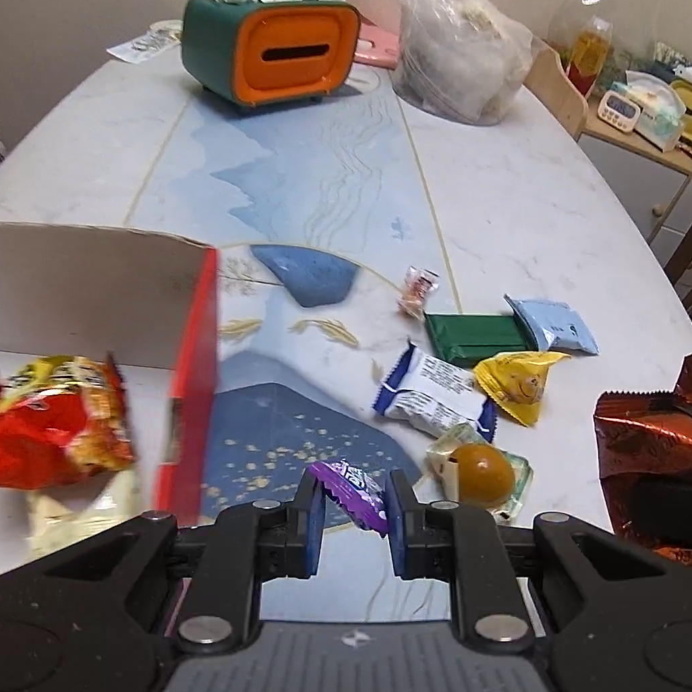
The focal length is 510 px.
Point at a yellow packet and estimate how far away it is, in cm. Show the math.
Position in the image: (514, 377)
Opposite edges: (484, 359), (544, 389)
Size in pixels = √((544 − 484)² + (389 − 359)²) = 67 px
Real size ≈ 4.7 cm
Depth = focal length × real size / size in pixels = 510 × 4.7 / 67 = 35.8 cm
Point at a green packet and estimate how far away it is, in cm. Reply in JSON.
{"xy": [462, 340], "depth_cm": 37.8}
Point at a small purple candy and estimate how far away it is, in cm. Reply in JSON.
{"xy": [365, 505], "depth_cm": 13.6}
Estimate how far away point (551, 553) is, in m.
0.080
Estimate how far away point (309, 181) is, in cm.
49.2
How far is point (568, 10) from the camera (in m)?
0.783
